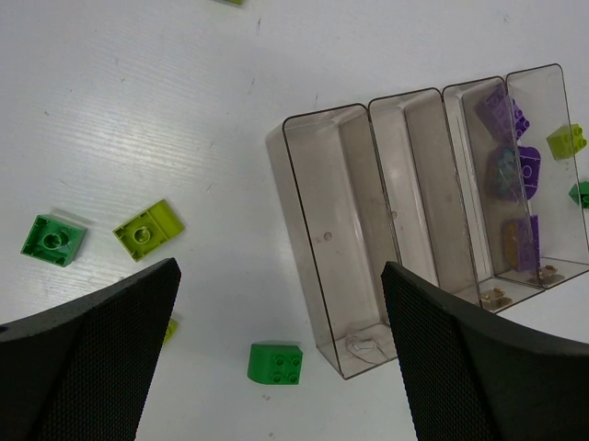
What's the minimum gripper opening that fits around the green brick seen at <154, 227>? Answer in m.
I'd say 0.031 metres.
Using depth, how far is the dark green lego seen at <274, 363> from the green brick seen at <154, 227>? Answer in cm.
It's about 16.3 centimetres.
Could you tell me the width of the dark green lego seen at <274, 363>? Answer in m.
It's about 0.049 metres across.
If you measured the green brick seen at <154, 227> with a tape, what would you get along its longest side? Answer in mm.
48 millimetres end to end.
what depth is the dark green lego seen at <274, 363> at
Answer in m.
Its depth is about 0.331 metres.
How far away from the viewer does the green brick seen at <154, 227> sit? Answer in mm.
Estimated at 299 millimetres.
